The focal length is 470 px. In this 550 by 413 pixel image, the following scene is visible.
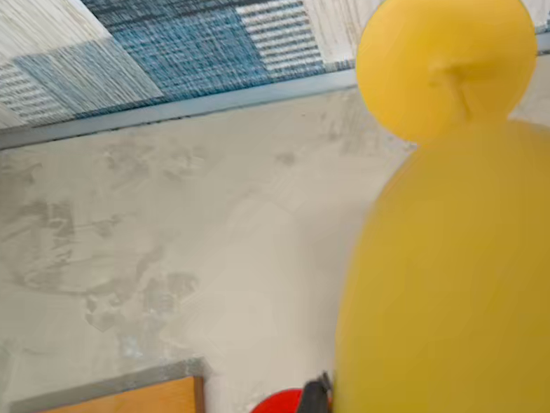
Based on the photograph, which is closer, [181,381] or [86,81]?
[181,381]

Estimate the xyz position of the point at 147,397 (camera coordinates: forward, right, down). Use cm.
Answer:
(47.8, -11.3, 16.1)

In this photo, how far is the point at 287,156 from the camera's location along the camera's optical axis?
525mm

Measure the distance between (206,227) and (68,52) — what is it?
0.241 metres

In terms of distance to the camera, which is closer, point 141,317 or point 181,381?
point 181,381

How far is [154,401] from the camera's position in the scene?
1.556ft

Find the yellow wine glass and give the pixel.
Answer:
(539, 313)

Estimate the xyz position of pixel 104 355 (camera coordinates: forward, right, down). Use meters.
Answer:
(0.527, -0.169, 0.137)

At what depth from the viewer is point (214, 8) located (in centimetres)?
47.7

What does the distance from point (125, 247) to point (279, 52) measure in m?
0.268

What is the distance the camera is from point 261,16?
48.6cm

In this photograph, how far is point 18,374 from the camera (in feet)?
1.813

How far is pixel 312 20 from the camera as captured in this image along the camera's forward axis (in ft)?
1.605

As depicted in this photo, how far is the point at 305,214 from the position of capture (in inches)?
19.66

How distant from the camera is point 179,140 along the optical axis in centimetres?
57.7

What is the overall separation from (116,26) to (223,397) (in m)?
0.365

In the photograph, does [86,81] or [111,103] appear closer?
[86,81]

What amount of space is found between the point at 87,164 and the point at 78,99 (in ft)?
0.271
